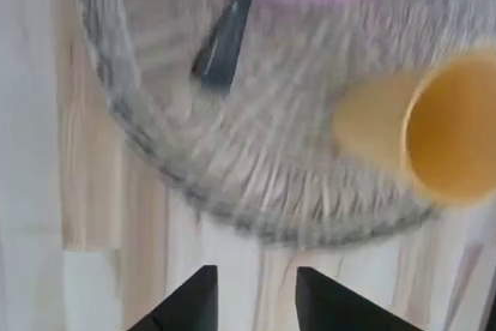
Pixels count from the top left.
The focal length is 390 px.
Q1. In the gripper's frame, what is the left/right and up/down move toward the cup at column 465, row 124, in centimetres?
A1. right by 13.9 centimetres / up by 2.5 centimetres

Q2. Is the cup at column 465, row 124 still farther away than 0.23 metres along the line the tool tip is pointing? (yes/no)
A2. no

